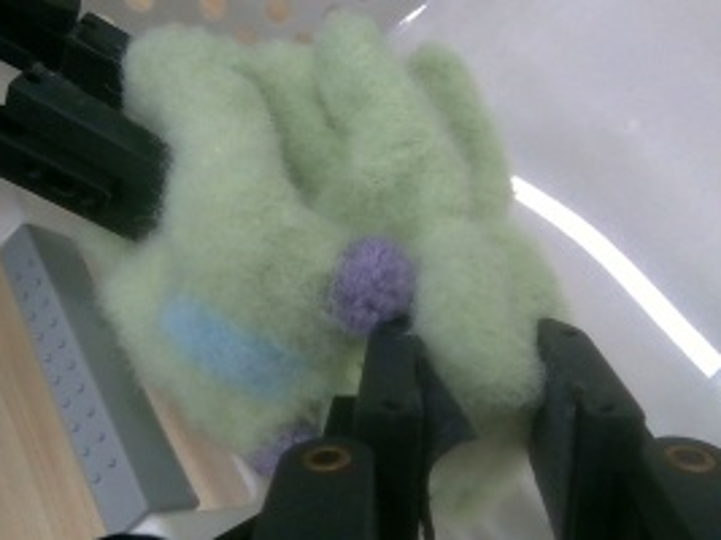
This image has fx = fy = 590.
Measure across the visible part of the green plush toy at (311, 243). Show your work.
Actual size ≈ 7.3 cm
Edge pixels: (159, 210), (557, 297)
Size in the image = √((557 − 159)² + (297 − 210)²) = 407 px
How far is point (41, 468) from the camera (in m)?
0.218
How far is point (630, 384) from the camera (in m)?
0.163
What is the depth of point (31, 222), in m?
0.134
